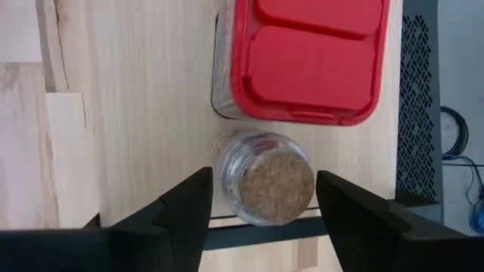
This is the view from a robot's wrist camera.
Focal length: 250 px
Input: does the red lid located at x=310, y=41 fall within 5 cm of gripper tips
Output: No.
